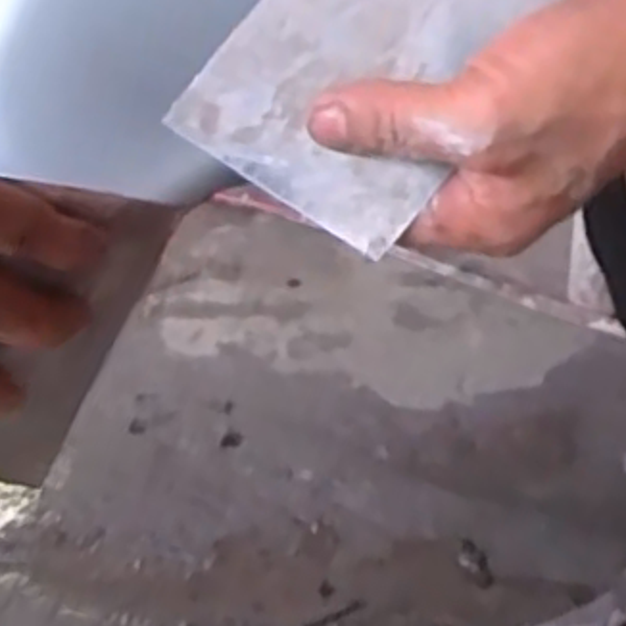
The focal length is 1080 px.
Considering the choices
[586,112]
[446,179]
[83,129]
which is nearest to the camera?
[586,112]

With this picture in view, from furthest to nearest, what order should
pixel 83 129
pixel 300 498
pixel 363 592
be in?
pixel 300 498, pixel 363 592, pixel 83 129

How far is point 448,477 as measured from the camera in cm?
69.8

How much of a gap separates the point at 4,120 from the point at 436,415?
1.446 ft

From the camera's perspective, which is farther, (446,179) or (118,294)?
(118,294)

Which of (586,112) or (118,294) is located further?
(118,294)

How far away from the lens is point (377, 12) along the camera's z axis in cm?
35.1

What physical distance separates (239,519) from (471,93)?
0.426m

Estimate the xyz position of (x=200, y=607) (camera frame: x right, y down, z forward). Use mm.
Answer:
(-64, 166, 619)

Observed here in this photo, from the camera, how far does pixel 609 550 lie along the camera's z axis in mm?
643

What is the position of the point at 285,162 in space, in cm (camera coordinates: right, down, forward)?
(-0.9, -5.0, 35.6)

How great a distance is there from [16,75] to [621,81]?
220 millimetres

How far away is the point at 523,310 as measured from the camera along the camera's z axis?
0.850 meters

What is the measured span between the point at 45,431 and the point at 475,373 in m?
0.454

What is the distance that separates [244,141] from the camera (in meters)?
0.360

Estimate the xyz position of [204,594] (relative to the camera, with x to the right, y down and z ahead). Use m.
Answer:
(-0.063, 0.161, 0.629)

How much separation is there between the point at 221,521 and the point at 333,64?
390 mm

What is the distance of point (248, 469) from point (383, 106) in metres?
0.428

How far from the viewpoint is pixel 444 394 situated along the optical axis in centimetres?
77.6

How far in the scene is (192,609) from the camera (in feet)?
2.034

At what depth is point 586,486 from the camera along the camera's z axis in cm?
68.8

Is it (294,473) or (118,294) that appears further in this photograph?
(294,473)

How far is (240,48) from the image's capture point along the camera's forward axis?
36.1cm
